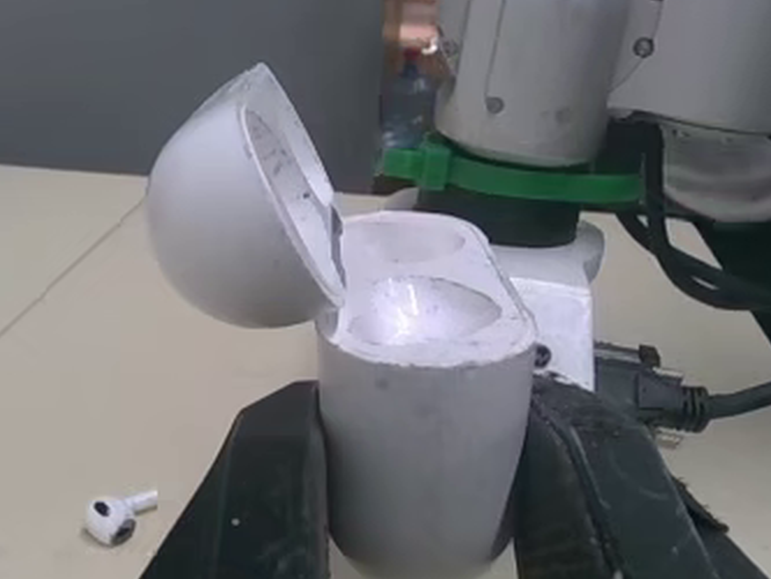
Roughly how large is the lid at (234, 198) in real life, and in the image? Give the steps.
Real span ~ 2.2 cm
Opposite edges: (193, 116), (296, 323)
Apparent span = sqrt((296 - 193)**2 + (323 - 116)**2) = 231 px
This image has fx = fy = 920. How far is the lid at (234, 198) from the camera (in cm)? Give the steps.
Depth = focal length * real span / apparent span = 920 * 2.2 / 231 = 8.8 cm
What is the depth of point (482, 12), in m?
0.226
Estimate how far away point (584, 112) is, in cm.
23.2
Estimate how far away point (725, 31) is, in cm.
22.2
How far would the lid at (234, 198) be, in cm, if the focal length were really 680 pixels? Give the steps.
Depth = focal length * real span / apparent span = 680 * 2.2 / 231 = 6.5 cm
